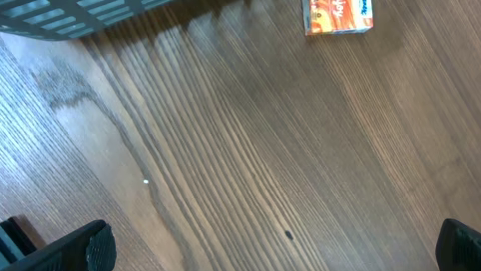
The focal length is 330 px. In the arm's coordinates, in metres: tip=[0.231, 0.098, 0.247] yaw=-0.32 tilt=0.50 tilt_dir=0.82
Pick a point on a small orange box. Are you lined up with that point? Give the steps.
Small orange box: at (336, 1)
Where the gripper would land: (220, 153)
Error right in the picture ≈ 0.120 m
Error up in the picture ≈ 0.163 m
Picture right, in the arm's axes = (cos(yaw), sin(yaw)) = (cos(-0.32), sin(-0.32)) = (0.949, -0.315)
Picture up, in the arm's axes = (-sin(yaw), cos(yaw)) = (0.315, 0.949)
Move = error right * picture right + error up * picture up = 0.120 * (0.949, -0.315) + 0.163 * (0.315, 0.949) = (0.165, 0.117) m
Goal = tip + move = (0.231, 0.098) + (0.165, 0.117) = (0.396, 0.215) m
Distance to move = sqrt(0.165^2 + 0.117^2) = 0.202 m
Lined up (within 0.02 m)? 0.202 >= 0.02, so no
